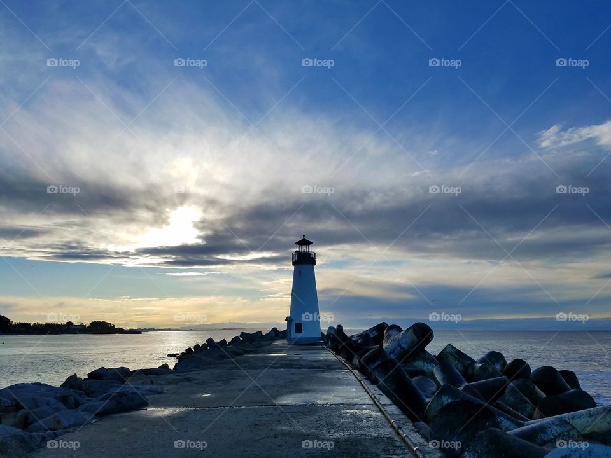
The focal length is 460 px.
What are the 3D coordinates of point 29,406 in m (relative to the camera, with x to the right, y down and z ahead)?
(-4.46, 2.87, 7.50)

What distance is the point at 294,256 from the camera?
87.5ft

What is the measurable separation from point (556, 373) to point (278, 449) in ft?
28.8

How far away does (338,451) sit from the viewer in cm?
420

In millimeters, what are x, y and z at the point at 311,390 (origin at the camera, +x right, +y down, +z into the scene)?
(101, 2703, 7742)

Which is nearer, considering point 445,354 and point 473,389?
point 473,389

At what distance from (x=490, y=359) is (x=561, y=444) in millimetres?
9313

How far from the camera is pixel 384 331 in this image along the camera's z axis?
19.5 metres

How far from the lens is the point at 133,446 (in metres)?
4.55

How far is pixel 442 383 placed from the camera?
33.1 ft

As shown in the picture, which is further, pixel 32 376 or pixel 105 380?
pixel 32 376

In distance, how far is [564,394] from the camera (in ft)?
25.9

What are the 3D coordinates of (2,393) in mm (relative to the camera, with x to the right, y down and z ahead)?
(-5858, 3178, 8961)

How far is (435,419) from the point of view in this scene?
466 centimetres

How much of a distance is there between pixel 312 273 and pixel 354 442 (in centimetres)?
2188

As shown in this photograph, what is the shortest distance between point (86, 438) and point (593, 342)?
88300 mm

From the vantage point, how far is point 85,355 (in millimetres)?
53531

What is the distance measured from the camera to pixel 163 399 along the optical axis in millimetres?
7207

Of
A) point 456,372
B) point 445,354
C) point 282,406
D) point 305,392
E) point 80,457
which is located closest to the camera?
point 80,457

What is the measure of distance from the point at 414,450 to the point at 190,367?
10.3 m

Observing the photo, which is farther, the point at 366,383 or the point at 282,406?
the point at 366,383

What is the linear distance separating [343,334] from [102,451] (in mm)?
17330

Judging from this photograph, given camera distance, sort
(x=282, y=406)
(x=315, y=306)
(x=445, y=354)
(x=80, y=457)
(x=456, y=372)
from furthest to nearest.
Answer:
(x=315, y=306) > (x=445, y=354) > (x=456, y=372) > (x=282, y=406) > (x=80, y=457)
